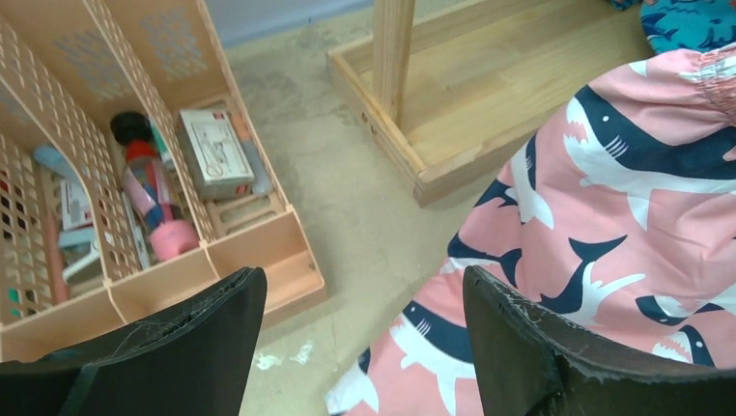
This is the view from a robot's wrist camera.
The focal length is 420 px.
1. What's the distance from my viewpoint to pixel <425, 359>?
35.4 cm.
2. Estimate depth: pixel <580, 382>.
6.1 cm.
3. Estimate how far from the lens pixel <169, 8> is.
43.2 cm.
